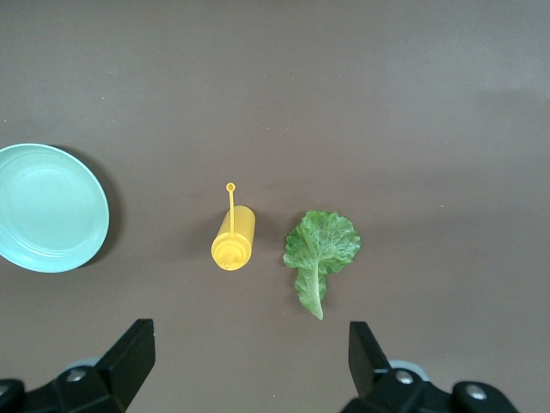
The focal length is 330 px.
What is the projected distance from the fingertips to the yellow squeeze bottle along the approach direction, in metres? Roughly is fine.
0.22 meters

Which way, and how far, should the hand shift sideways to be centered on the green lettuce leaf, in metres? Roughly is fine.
right 0.09 meters

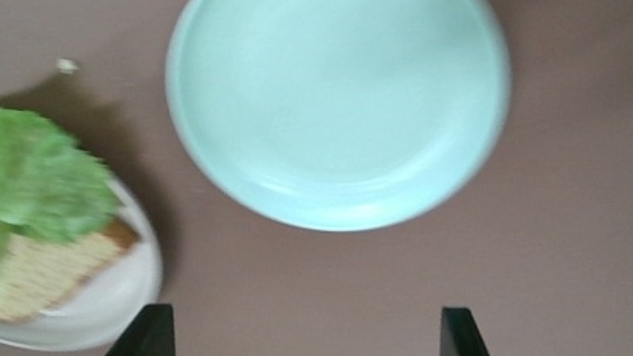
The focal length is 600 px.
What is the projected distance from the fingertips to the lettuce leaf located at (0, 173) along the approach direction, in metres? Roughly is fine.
0.20 meters

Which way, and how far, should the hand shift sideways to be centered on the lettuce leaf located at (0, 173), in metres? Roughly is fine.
left 0.20 meters

